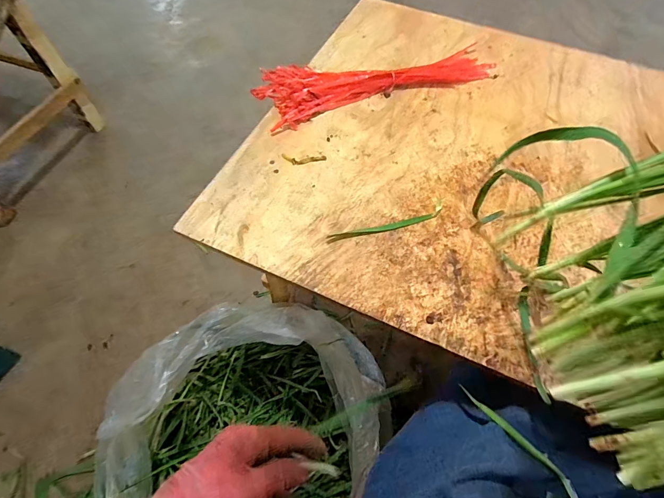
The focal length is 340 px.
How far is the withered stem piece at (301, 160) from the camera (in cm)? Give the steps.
Edge pixels: (282, 157), (326, 158)
True span ≈ 5.9 cm
Span in pixels = √((326 − 282)² + (158 − 157)²) = 44 px
Distance from the camera = focal length × true span / span in pixels = 340 × 5.9 / 44 = 45.6 cm
